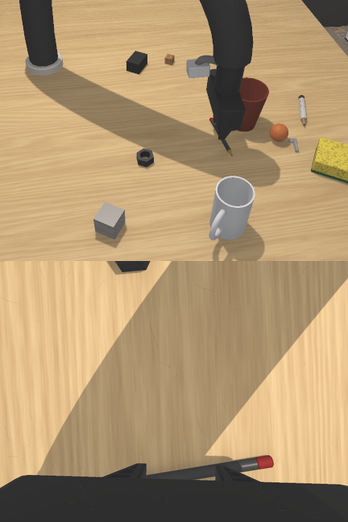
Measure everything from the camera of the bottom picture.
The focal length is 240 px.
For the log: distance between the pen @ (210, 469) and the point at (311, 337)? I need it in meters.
0.124 m
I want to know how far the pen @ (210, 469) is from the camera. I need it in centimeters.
Maybe 17.6 cm.
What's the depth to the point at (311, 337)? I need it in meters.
Roughly 0.178 m.
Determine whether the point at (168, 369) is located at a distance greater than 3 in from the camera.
Yes
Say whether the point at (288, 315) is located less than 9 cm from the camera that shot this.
No
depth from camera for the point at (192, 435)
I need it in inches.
It's roughly 7.2 in from the lens.
